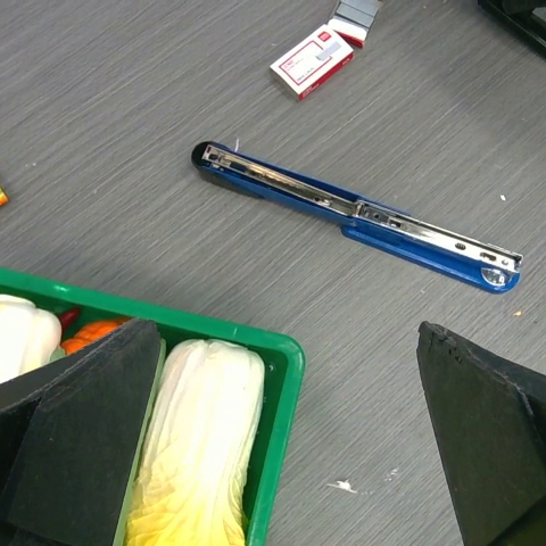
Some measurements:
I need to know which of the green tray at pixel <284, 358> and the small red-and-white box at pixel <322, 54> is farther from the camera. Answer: the small red-and-white box
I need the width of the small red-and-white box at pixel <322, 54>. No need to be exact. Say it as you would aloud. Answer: four centimetres
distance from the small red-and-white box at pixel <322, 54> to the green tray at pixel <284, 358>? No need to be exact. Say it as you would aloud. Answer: twenty-eight centimetres
